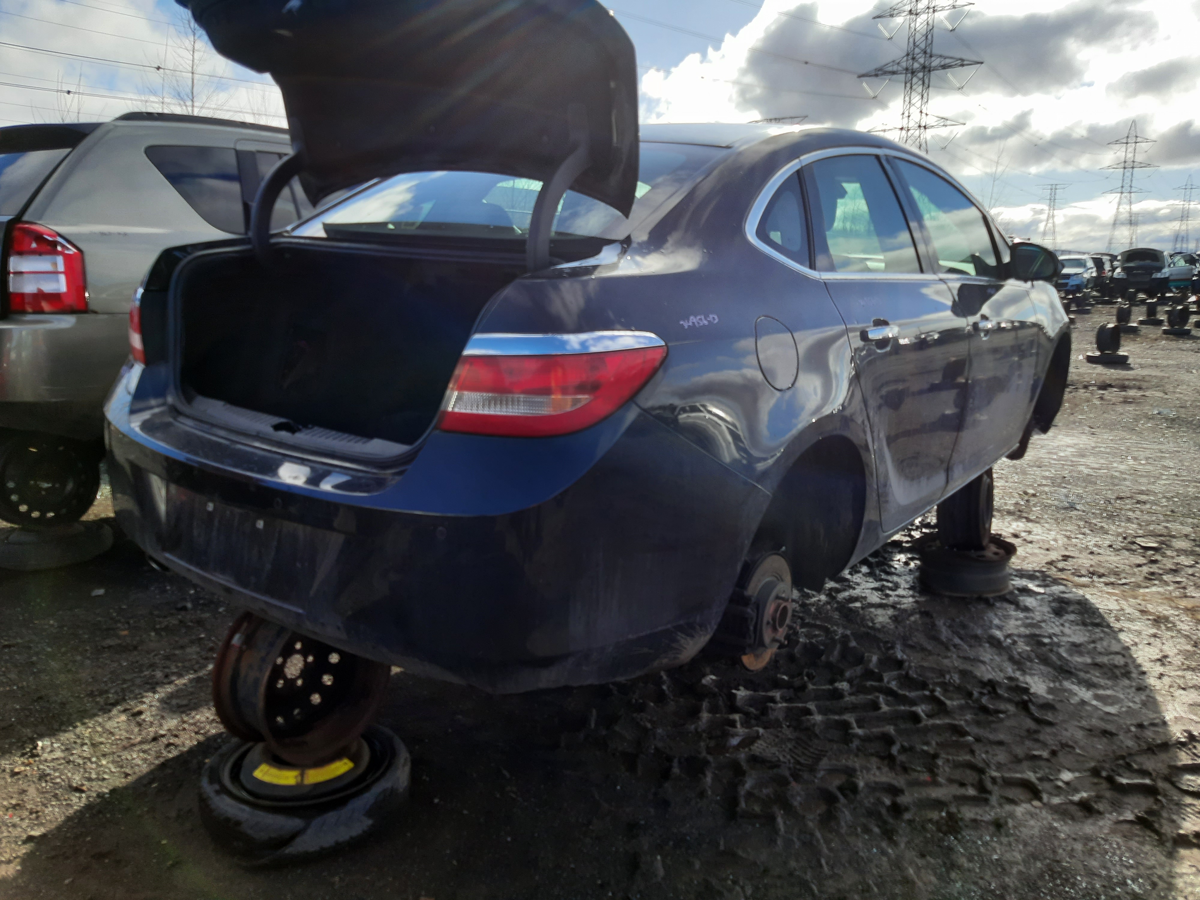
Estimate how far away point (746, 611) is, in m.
2.287
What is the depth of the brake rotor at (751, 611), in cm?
236.2
